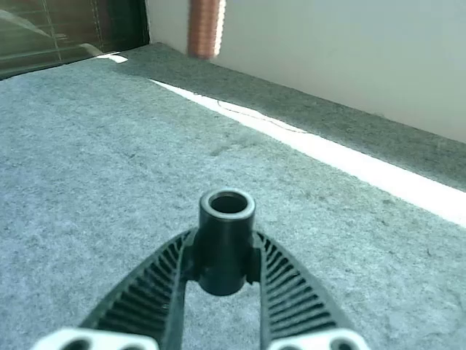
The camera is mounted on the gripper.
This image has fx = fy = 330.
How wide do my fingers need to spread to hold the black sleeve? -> 21 mm
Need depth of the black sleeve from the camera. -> 110 mm
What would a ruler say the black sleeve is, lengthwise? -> 39 mm
